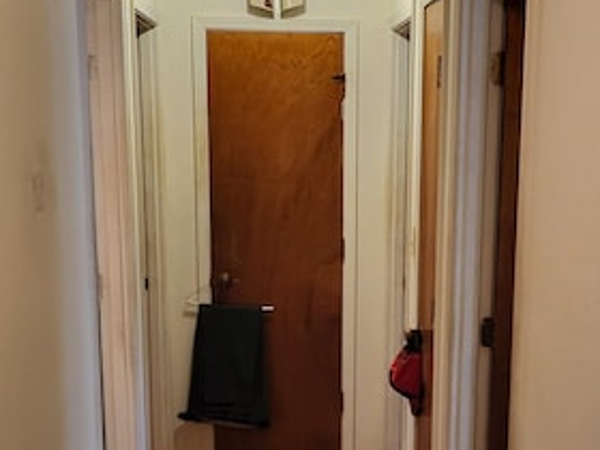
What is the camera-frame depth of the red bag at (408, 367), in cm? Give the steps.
Opposite edges: (412, 329), (415, 416)
Real span across the view ≈ 29.3 cm
Apparent span = √((415 − 412)² + (416 − 329)²) = 87 px
Focal length ≈ 960 px
Depth = focal length × real span / apparent span = 960 × 29.3 / 87 = 323.3 cm
